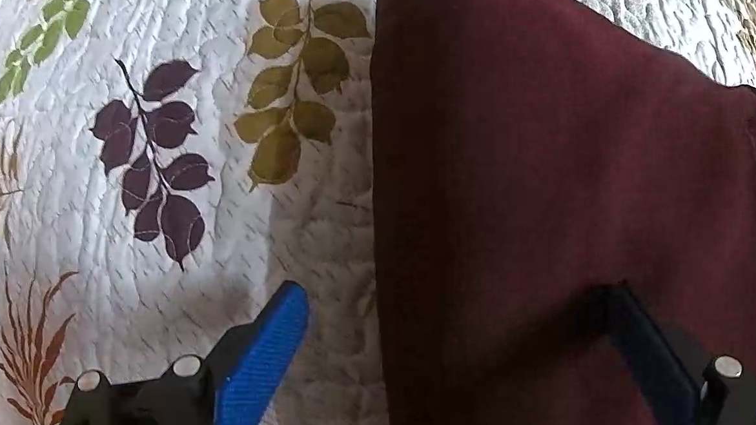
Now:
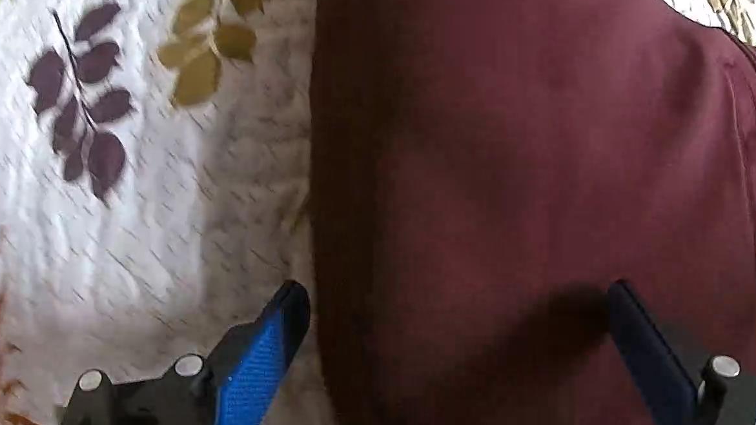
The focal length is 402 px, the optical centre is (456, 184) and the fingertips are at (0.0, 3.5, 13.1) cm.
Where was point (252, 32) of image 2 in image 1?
[331, 113]
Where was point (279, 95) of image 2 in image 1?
[357, 178]
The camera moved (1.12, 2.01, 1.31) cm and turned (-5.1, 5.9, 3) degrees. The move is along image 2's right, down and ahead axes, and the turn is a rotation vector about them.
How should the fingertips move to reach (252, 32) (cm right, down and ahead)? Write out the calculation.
Same point in image 1: (331, 113)
Lens distortion: too large to triangulate
Depth ≈ 13.6 cm
Right of the camera ≈ -8.1 cm
Down from the camera ≈ -6.0 cm
From the fingertips = (right, down, depth) - fingertips = (-8.1, -6.0, 13.6) - (0.0, 3.5, 13.1) = (-8.1, -9.5, 0.5) cm
Between the fingers? no
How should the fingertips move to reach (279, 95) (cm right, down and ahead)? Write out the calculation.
Same point in image 1: (357, 178)
Lens distortion: too large to triangulate
Depth ≈ 13.6 cm
Right of the camera ≈ -6.6 cm
Down from the camera ≈ -3.3 cm
From the fingertips = (right, down, depth) - fingertips = (-6.6, -3.3, 13.6) - (0.0, 3.5, 13.1) = (-6.6, -6.8, 0.5) cm
Between the fingers? no
